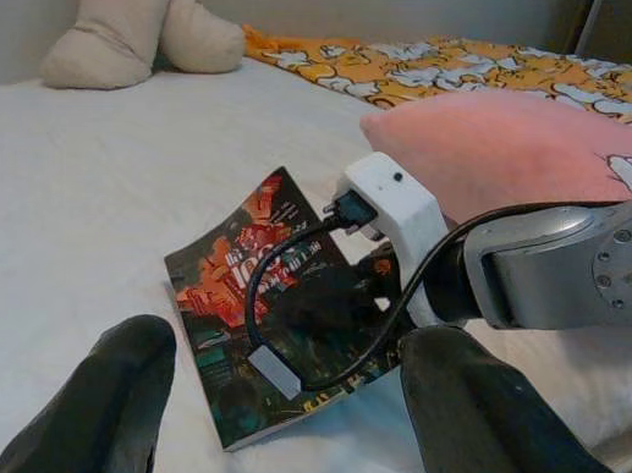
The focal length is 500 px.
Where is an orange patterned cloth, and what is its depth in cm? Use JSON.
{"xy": [386, 75], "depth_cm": 114.6}
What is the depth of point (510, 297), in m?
0.246
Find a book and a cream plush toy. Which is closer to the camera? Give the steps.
Book: pixel (210, 270), depth ≈ 42.8 cm
Cream plush toy: pixel (108, 50), depth ≈ 101.3 cm
Compare the depths: 42.8 < 101.3
Answer: book
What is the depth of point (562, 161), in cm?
45.1
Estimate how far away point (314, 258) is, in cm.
34.1
